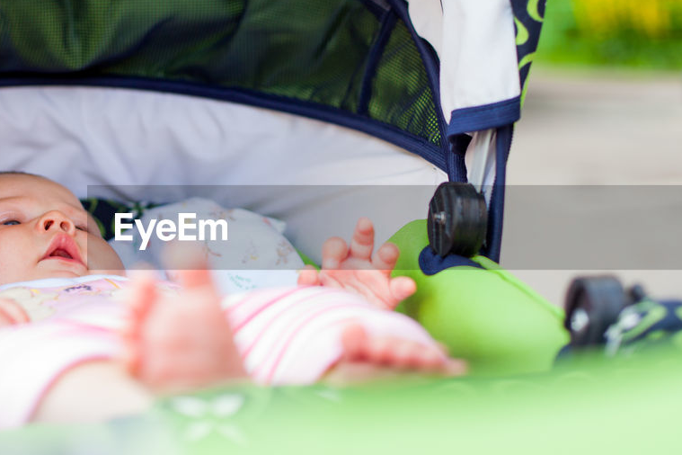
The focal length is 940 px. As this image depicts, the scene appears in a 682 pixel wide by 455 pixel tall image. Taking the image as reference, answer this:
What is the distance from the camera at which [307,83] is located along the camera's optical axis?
2302mm

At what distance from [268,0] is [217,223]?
546 millimetres

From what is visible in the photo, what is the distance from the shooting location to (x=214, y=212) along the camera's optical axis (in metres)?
2.28

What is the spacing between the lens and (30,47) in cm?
222

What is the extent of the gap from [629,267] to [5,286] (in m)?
2.90

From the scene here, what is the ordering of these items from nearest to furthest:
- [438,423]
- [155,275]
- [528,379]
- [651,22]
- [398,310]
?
[438,423]
[528,379]
[398,310]
[155,275]
[651,22]

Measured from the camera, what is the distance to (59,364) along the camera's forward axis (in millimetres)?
1059

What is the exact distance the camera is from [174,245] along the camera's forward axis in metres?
2.00

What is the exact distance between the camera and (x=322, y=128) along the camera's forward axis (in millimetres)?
2313

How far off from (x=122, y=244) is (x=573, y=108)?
6.01 meters

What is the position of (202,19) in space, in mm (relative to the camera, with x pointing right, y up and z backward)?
(-336, 506, -2254)

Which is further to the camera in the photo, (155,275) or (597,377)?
(155,275)

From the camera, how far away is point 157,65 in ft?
7.81

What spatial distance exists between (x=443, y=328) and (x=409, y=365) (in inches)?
16.5

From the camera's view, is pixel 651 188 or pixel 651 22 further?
pixel 651 22

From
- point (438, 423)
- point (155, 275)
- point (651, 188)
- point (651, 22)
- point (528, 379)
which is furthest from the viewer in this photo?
point (651, 22)

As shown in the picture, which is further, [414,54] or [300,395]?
[414,54]

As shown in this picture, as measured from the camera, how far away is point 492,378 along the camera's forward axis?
1.01 metres

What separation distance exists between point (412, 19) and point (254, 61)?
0.60 m

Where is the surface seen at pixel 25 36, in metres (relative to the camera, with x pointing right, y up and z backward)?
(-0.76, 0.46, -2.20)

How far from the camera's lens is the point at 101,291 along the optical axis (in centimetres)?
158

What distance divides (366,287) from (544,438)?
0.75 meters

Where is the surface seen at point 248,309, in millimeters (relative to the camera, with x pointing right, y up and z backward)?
(-135, -120, -1355)
